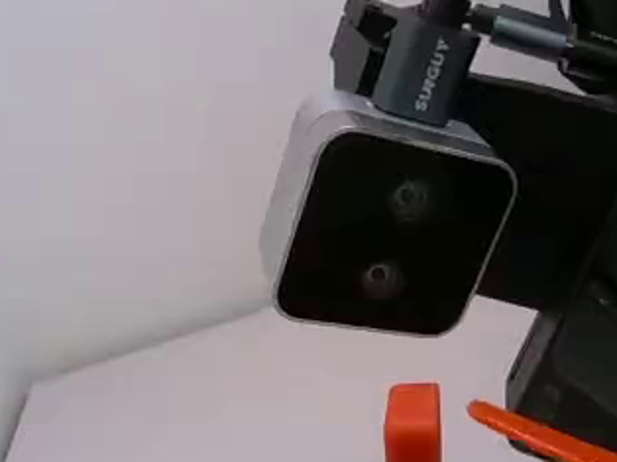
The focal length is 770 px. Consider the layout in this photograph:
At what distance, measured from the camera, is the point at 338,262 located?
14.8 centimetres

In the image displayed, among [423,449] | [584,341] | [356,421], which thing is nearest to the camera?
[423,449]

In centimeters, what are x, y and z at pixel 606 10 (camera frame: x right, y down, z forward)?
(8.5, -6.3, 21.0)

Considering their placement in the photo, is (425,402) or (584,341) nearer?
(425,402)

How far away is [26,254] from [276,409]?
34.6 centimetres

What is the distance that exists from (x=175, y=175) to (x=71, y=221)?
0.12 m

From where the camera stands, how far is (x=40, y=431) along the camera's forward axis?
82.0 cm

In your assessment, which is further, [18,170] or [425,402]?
[18,170]

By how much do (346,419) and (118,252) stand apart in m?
0.36

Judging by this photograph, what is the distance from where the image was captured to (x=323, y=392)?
734 mm

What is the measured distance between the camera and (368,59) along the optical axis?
15.3cm

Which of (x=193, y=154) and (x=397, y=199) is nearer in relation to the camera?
(x=397, y=199)

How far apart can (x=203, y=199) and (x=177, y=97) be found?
117 mm

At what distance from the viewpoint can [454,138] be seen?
0.15 metres

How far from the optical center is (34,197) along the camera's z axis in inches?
34.22

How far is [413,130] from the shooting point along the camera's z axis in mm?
144

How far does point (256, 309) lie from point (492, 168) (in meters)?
0.80

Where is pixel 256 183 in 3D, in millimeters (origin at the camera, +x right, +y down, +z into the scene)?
(-56, -53, 889)

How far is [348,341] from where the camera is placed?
2.650 feet

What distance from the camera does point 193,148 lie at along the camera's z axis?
0.87 metres

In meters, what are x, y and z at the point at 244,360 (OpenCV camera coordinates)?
(-0.065, 0.137, 0.831)

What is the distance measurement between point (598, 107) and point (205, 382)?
704 mm

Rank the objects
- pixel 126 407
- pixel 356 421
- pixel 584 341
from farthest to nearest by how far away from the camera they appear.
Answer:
1. pixel 126 407
2. pixel 356 421
3. pixel 584 341
